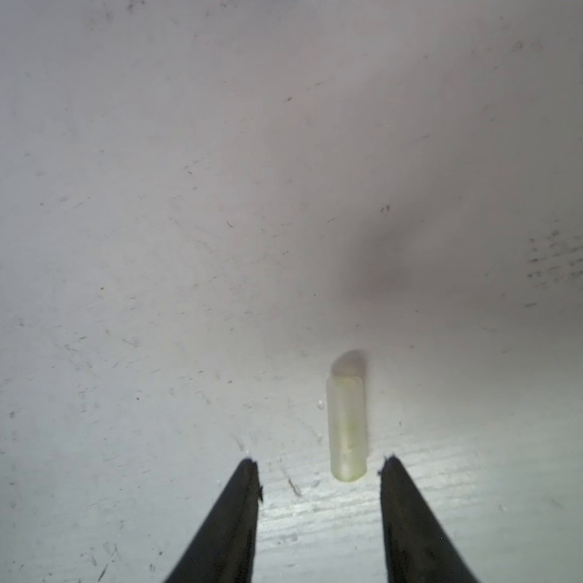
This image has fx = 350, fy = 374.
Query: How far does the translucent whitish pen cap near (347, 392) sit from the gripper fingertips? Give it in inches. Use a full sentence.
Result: Right now, the translucent whitish pen cap near (347, 392) is 2.1 inches from the gripper tips.
